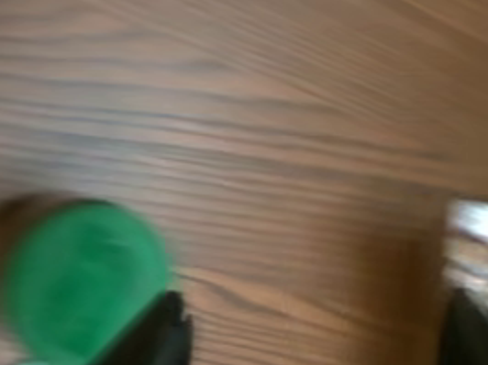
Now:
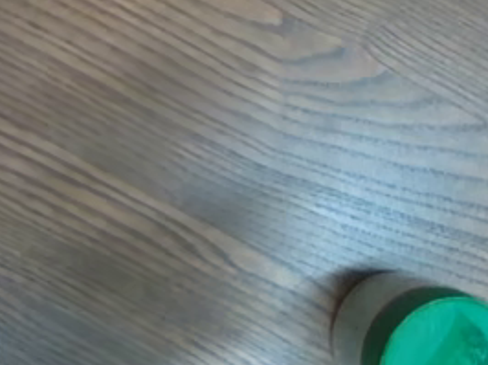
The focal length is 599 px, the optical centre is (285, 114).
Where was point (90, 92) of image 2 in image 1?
out of view
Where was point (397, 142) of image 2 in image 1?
[42, 58]
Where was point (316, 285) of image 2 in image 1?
out of view
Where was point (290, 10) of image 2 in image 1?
out of view
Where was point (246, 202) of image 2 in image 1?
out of view
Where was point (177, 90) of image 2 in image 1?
out of view
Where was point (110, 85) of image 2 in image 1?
out of view
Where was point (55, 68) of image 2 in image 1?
out of view
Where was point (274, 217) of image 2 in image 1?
out of view
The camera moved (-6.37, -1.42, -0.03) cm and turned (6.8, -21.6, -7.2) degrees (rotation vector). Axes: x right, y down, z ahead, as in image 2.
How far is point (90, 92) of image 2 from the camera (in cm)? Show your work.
Same point in image 1: out of view, so can't triangulate
Depth ≈ 31.5 cm
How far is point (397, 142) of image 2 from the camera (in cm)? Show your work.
Same point in image 1: (42, 58)
Lens distortion: small
With the camera's turn undone = (42, 58) rotated by (-6.8, 21.6, 7.2) degrees = (284, 117)
Disparity in x = 284 − 397 = -113 px
Pixels from centre = 284 − 285 = -1 px
Depth = (focal length × move right − pixels from centre × move ahead) ÷ disparity = (599 × (-6.37) − (-1) × (-0.03)) ÷ (-113) = (-3815.63 − 0.03) ÷ (-113) = -3815.66 ÷ (-113) = 33.8 cm
